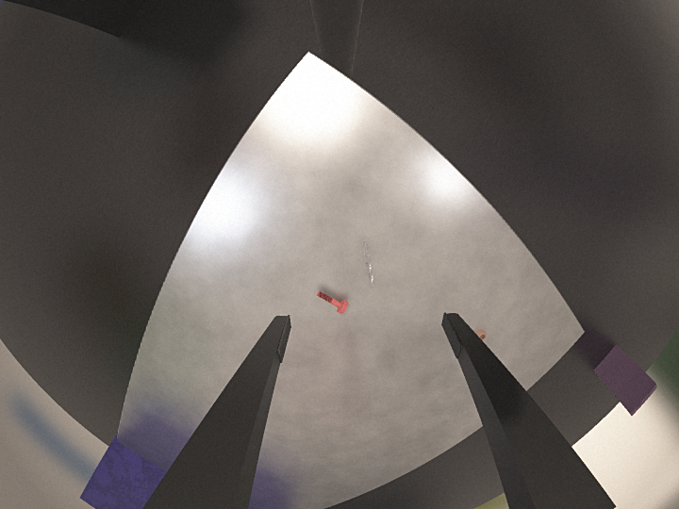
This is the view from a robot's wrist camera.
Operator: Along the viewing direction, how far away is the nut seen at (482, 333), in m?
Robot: Approx. 0.397 meters
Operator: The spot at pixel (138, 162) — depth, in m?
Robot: Approx. 1.159 meters
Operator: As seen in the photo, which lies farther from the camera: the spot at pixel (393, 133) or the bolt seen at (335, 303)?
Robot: The bolt seen at (335, 303)
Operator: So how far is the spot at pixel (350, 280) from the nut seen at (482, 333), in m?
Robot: Approx. 0.233 meters
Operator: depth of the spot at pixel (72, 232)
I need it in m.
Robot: Approx. 1.281 meters
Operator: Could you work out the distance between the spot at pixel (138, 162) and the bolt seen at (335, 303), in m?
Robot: Approx. 1.424 meters
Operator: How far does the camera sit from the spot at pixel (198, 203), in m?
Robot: Approx. 1.243 meters
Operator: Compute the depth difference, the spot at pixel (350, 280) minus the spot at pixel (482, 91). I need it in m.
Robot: Approx. -0.681 meters
